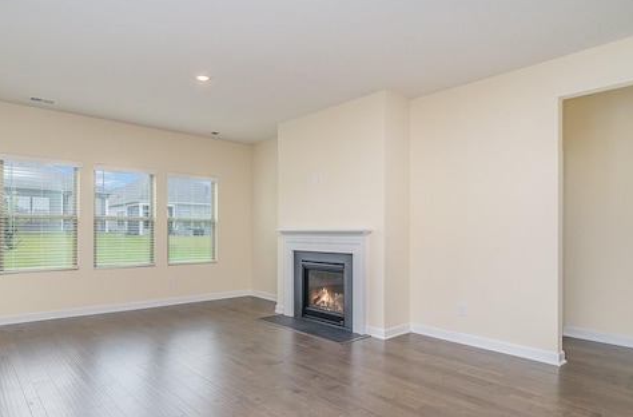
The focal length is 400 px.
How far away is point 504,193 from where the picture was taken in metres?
4.18

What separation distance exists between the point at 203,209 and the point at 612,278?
18.8ft

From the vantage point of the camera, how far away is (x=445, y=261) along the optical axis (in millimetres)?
4610

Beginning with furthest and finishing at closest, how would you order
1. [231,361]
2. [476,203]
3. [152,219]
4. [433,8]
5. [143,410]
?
[152,219] > [476,203] > [231,361] > [433,8] > [143,410]

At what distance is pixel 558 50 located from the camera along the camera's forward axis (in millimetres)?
3704

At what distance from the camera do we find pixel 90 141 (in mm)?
5612

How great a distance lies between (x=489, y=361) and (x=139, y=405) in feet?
9.93

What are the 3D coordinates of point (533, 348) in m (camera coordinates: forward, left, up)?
(3.85, -2.05, -1.33)

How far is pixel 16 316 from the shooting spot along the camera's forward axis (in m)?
4.88

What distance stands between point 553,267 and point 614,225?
3.88 feet

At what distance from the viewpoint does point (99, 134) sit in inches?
225

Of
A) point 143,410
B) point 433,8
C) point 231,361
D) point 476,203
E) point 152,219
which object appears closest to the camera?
point 143,410

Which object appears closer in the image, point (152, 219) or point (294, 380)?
point (294, 380)

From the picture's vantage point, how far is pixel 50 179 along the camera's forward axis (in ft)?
17.4

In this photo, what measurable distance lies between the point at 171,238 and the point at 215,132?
6.14ft

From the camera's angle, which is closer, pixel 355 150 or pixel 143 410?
pixel 143 410

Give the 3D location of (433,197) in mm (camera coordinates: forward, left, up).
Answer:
(4758, -1346, 123)

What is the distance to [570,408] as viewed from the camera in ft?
9.01

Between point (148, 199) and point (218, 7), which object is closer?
point (218, 7)

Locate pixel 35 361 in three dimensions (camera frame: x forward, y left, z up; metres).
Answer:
(3.47, 2.57, -1.40)

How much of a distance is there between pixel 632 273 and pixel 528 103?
2070mm

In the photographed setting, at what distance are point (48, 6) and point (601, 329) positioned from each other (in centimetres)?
590

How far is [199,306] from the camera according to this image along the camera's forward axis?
616cm
